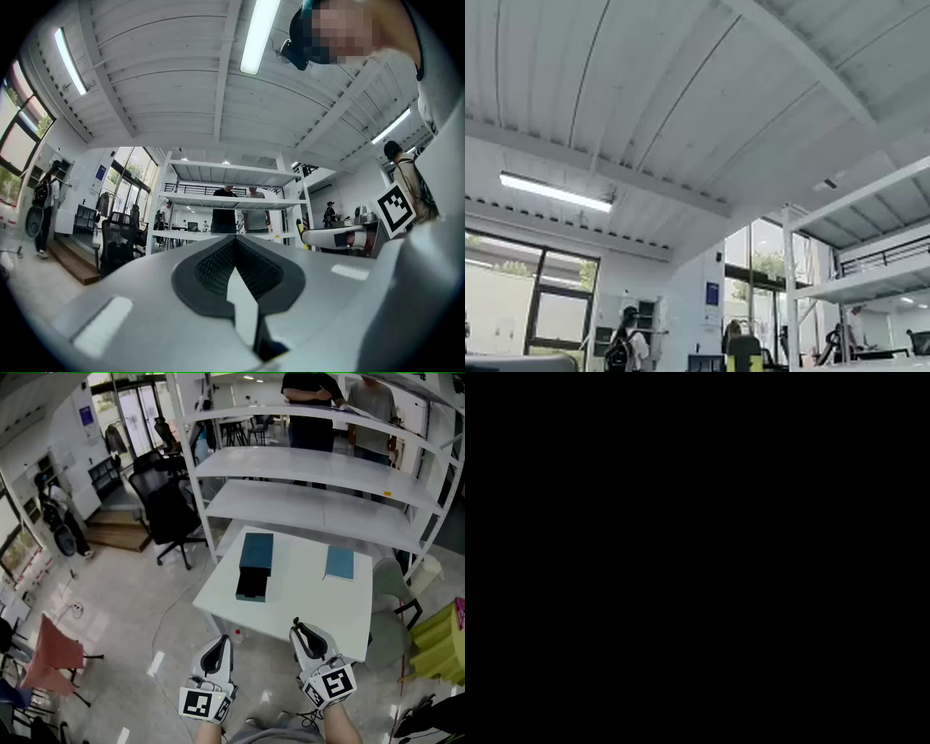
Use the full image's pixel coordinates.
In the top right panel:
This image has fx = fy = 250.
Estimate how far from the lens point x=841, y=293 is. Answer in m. It's roughly 1.10 m from the lens.
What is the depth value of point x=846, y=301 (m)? About 1.26 m from the camera.
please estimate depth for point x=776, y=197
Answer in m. The camera is 2.43 m from point x=776, y=197.
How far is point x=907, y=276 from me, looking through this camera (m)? I'd estimate 0.84 m.
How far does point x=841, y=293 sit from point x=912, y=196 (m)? My estimate is 0.65 m.
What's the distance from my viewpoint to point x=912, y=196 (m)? Roughly 1.00 m.
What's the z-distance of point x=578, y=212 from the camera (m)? Its depth is about 3.54 m.
